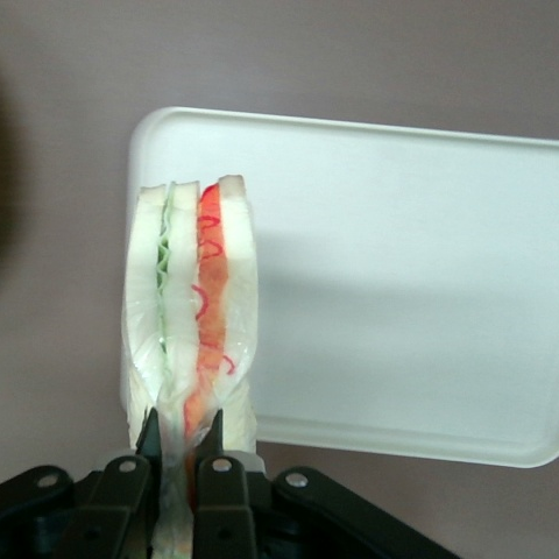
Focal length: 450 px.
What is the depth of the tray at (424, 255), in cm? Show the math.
True size ≈ 26.8 cm
Edges: (344, 447), (373, 126)
Apparent size = √((373 − 344)² + (447 − 126)²) = 322 px
Depth = focal length × true size / apparent size = 450 × 26.8 / 322 = 37.5 cm
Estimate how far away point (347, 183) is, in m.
0.347
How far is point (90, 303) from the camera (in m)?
0.381
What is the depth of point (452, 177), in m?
0.341
